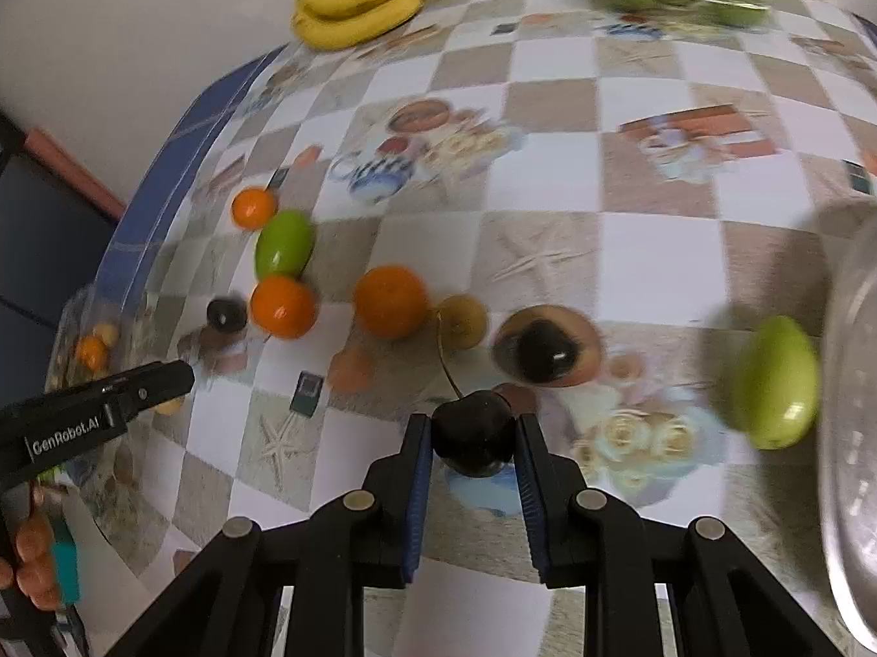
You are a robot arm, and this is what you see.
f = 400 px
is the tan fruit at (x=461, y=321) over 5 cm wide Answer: no
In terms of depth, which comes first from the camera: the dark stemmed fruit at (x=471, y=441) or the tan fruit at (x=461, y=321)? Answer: The dark stemmed fruit is the nearer one.
